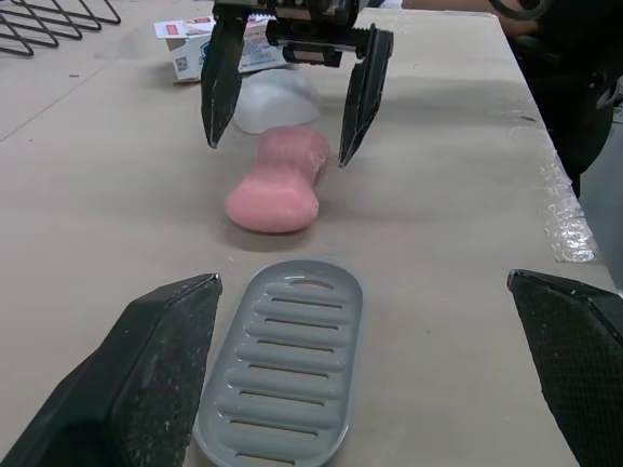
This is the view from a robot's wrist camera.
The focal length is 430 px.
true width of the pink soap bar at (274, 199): 4.0 cm
